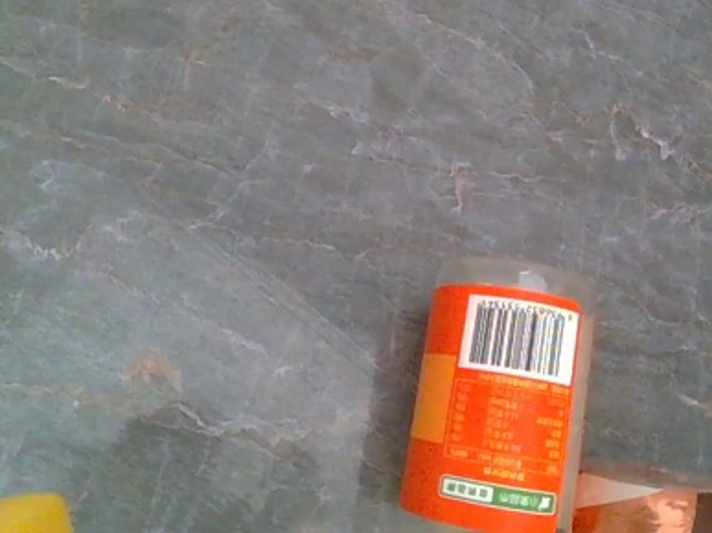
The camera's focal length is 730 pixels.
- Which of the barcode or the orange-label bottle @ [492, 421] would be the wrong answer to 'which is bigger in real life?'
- the barcode
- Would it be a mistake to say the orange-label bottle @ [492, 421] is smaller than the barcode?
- yes
